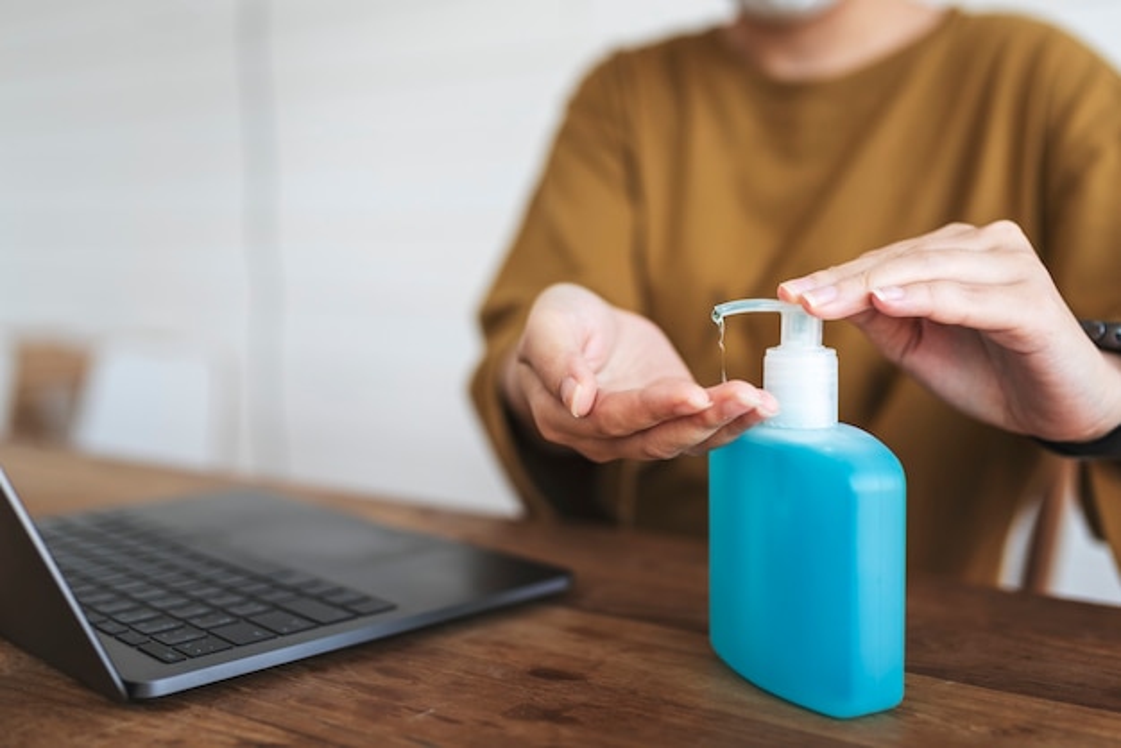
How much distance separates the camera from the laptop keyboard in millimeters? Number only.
845
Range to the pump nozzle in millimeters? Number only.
718
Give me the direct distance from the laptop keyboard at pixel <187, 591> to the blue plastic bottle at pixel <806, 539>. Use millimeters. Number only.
326
